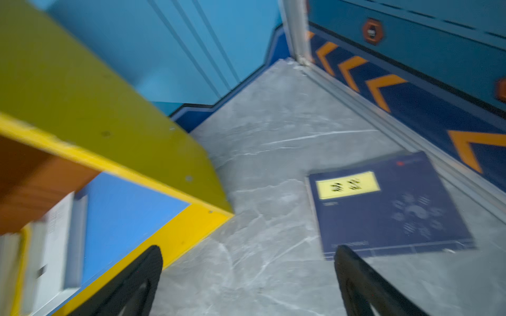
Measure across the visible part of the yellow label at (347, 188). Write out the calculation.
Actual size ≈ 3.2 cm
Opposite edges: (346, 176), (349, 195)
Size in pixels = √((349 - 346)² + (195 - 176)²) = 19 px
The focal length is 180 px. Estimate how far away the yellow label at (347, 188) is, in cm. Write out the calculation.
Distance from the camera = focal length × actual size / size in pixels = 180 × 3.2 / 19 = 30.3 cm
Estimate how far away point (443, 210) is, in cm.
24.6
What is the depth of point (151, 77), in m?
0.423
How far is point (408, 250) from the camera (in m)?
0.244
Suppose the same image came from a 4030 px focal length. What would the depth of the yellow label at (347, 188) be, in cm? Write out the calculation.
Distance from the camera = focal length × actual size / size in pixels = 4030 × 3.2 / 19 = 678.7 cm
